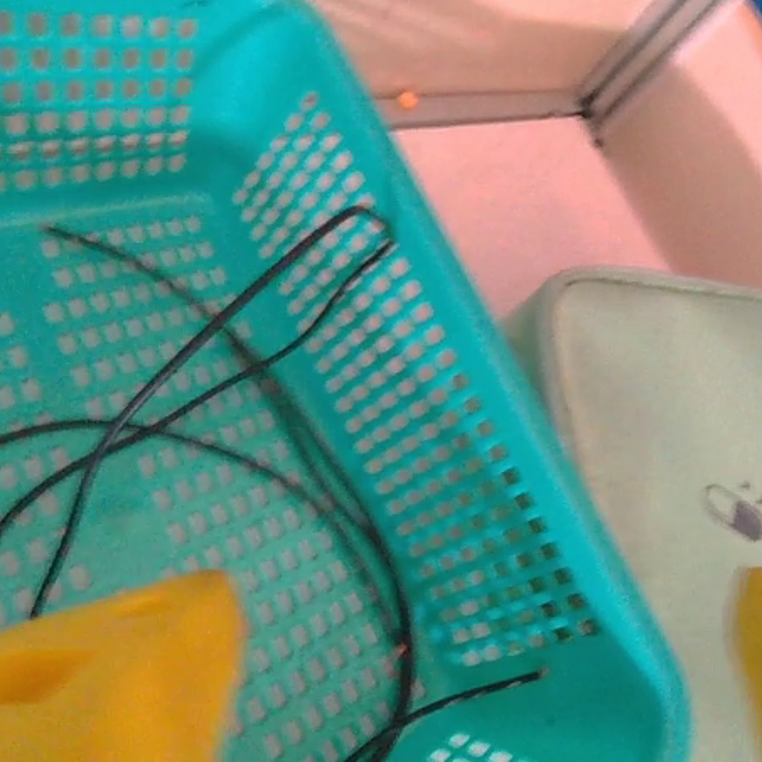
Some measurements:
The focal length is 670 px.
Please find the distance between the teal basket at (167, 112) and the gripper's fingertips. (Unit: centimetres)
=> The gap is 27.8 centimetres.
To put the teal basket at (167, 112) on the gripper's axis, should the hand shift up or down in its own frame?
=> Shift up.
